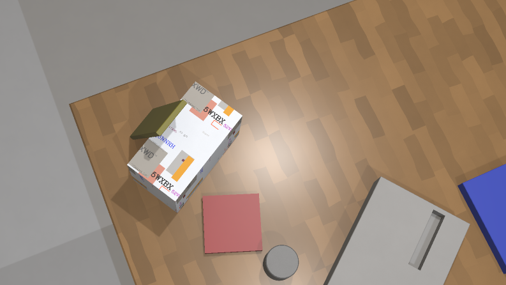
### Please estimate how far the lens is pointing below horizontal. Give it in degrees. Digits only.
74

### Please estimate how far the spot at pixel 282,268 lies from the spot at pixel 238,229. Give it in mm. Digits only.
70

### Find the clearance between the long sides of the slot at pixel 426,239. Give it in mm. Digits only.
15

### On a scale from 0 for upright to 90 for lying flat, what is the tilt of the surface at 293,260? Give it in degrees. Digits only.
90

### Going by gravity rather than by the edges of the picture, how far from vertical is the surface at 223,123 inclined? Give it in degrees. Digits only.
90

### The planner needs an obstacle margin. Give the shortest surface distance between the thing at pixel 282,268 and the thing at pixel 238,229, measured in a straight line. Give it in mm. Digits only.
6

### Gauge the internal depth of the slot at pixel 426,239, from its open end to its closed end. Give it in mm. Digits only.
14

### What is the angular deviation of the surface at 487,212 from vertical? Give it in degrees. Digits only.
90

